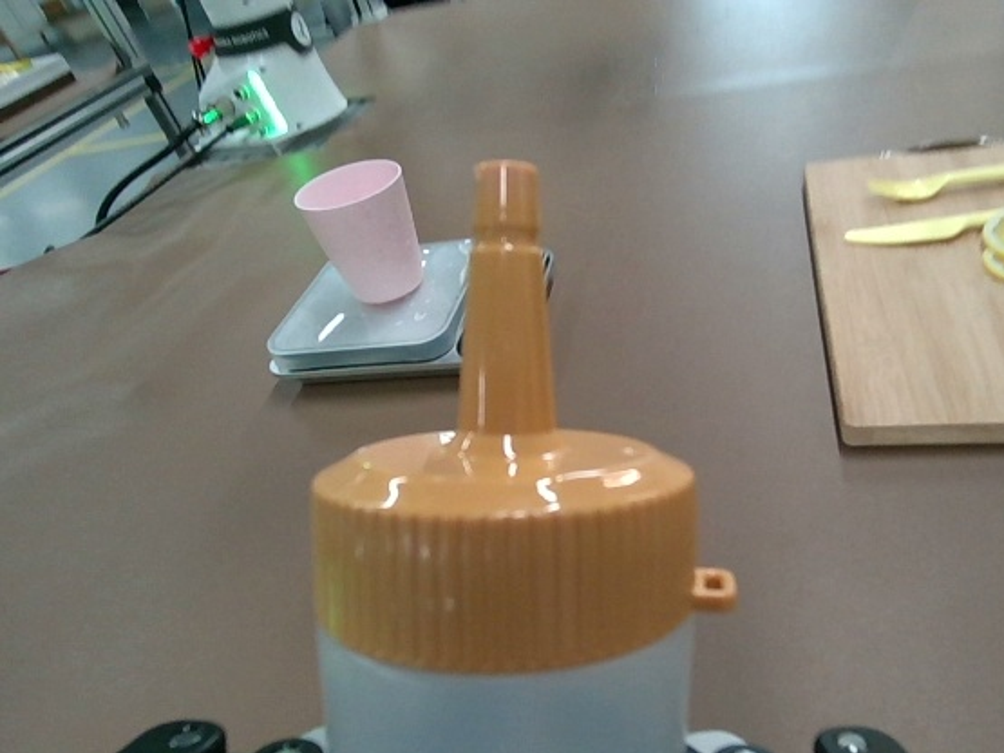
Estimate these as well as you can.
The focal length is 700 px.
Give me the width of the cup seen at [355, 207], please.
66 mm.
